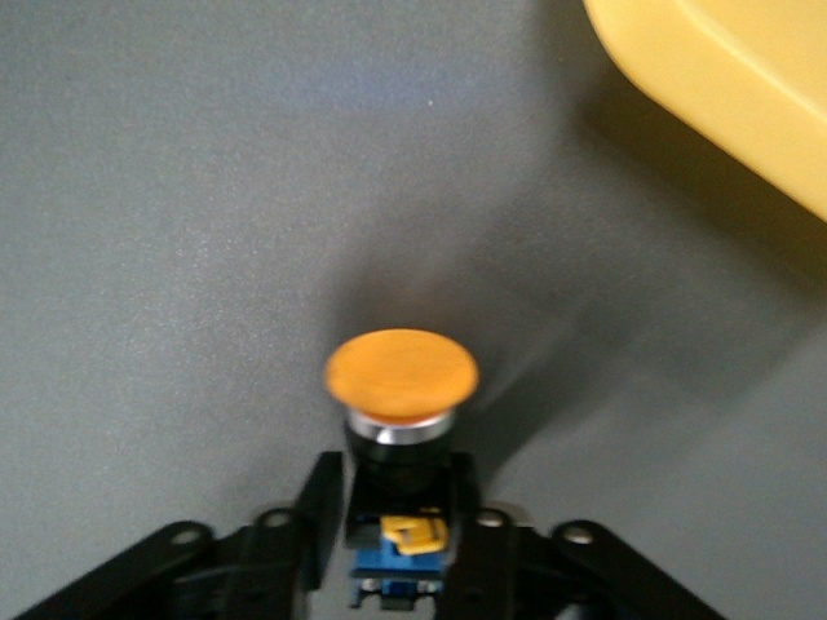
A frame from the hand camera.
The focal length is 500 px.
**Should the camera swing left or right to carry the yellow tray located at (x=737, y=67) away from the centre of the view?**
left

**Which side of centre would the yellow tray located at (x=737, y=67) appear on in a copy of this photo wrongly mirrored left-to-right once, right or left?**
left

